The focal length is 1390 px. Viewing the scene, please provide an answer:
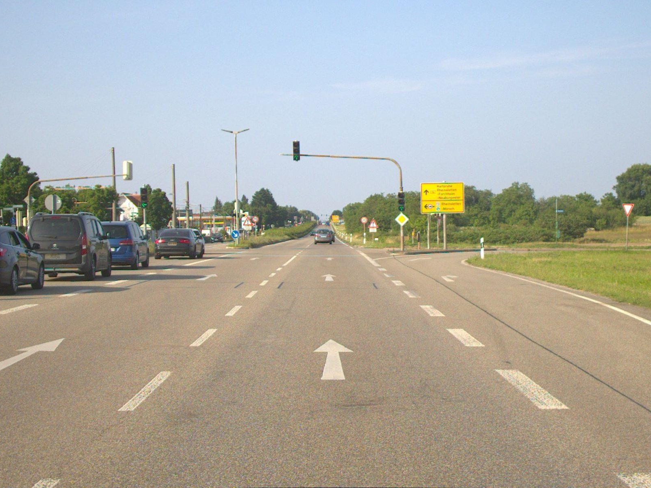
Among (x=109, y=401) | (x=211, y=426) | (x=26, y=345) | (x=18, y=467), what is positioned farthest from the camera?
(x=26, y=345)

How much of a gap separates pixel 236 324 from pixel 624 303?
9.22 meters

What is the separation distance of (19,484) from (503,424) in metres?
3.92

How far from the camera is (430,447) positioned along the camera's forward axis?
31.1 feet

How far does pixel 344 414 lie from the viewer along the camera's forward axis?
1095 cm

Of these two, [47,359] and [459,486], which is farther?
[47,359]

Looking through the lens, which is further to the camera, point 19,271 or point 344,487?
point 19,271

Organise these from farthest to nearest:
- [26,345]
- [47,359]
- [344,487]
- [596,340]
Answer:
[596,340]
[26,345]
[47,359]
[344,487]

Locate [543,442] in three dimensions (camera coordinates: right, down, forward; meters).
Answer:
(1.52, 1.37, 9.68)

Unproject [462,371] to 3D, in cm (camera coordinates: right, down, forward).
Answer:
(140, 129, 1422)

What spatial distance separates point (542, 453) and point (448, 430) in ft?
3.38

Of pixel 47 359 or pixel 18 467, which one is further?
pixel 47 359

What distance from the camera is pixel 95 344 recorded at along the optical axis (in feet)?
56.3

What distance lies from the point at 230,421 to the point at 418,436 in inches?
64.4

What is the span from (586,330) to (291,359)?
6.13m

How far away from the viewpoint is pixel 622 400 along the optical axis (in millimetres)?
11896

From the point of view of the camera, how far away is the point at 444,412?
11276mm

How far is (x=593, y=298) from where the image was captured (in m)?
28.3

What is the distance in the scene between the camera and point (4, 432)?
32.9ft

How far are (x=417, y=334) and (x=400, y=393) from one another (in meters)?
6.83

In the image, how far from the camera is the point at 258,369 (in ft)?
47.3

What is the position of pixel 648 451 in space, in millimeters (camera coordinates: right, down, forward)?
(2147, 1368, 9253)

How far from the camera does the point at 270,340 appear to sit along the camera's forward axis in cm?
1798
